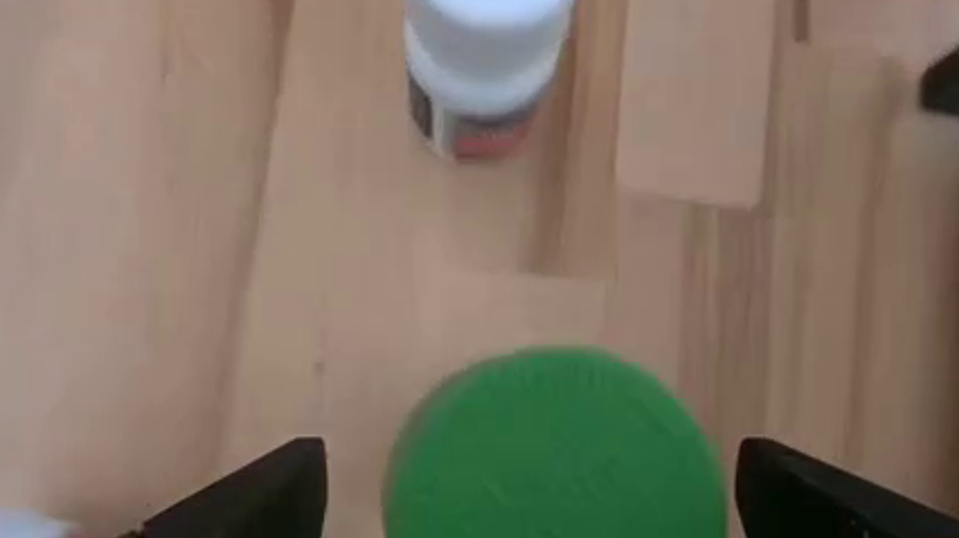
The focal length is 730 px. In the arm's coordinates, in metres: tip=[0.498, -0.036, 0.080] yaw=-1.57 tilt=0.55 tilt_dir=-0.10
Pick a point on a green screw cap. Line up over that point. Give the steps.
Green screw cap: at (554, 514)
Going straight down, the gripper lands at: (543, 464)
Gap right in the picture ≈ -0.002 m
Gap up in the picture ≈ -0.007 m
Picture right, in the arm's axes = (cos(yaw), sin(yaw)) = (cos(-1.57), sin(-1.57)) = (0.001, -1.000)
Picture up, in the arm's axes = (-sin(yaw), cos(yaw)) = (1.000, 0.001)
Move = gap right × picture right + gap up × picture up = -0.002 × (0.001, -1.000) + (-0.007) × (1.000, 0.001) = (-0.007, 0.002) m
Goal = tip + move = (0.498, -0.036) + (-0.007, 0.002) = (0.491, -0.034) m
Length of the move = √((-0.007)² + 0.002²) = 0.007 m
Lined up to begin with (within 0.02 m)? 0.007 < 0.02, so yes
